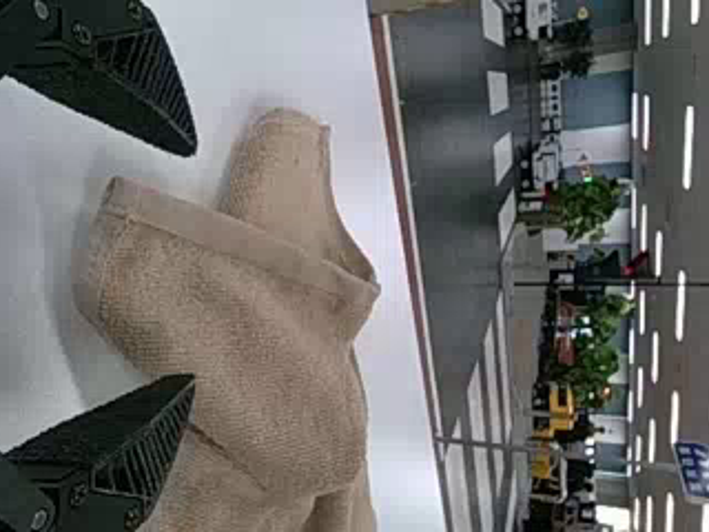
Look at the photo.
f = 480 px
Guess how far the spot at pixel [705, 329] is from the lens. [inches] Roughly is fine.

251 inches, roughly.

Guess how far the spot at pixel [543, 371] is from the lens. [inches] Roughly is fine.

398 inches, roughly.

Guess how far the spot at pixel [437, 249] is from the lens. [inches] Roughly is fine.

145 inches, roughly.

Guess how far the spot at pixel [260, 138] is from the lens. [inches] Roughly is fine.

11 inches, roughly.

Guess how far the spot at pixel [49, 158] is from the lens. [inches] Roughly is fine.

8 inches, roughly.

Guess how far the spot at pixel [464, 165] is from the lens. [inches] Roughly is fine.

179 inches, roughly.

